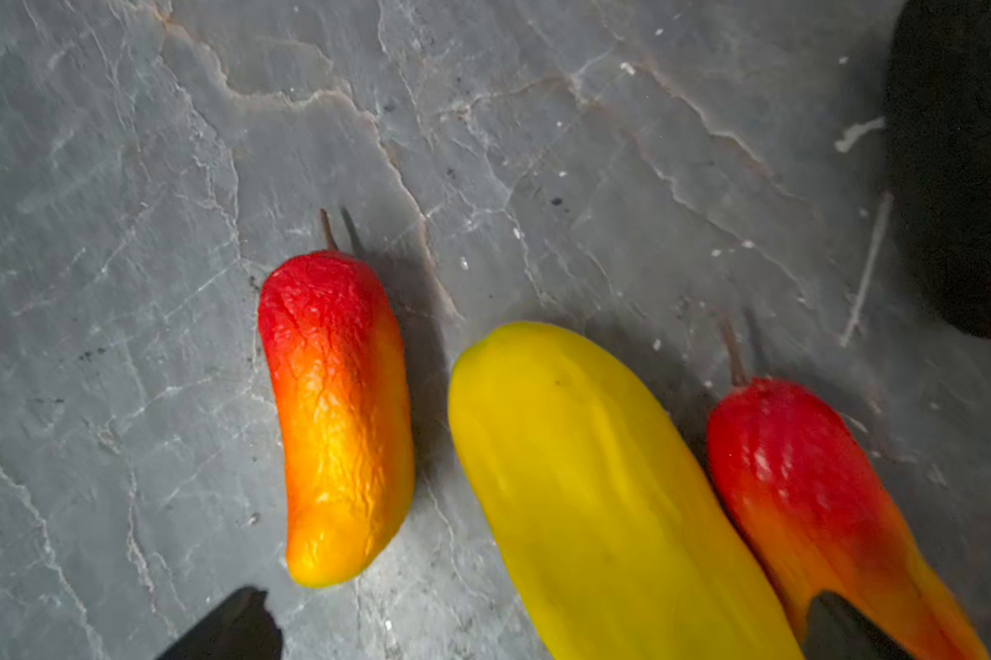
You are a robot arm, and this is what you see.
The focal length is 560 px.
**If the photo were cut along a vertical line running between the long yellow fruit at (649, 596) and the thin white scrap at (858, 131), which piece would hold the long yellow fruit at (649, 596), the right or left one?**
left

**Suppose the left side of the image were blacked out. Would the thin white scrap at (858, 131) be hidden?**
no

**To centre the long yellow fruit at (649, 596) by extending the frame, which side should I extend, left or right?**
right

**In image coordinates where y increases downward, which object has the bigger y value: the long yellow fruit at (649, 596) or the thin white scrap at (858, 131)?**
the long yellow fruit

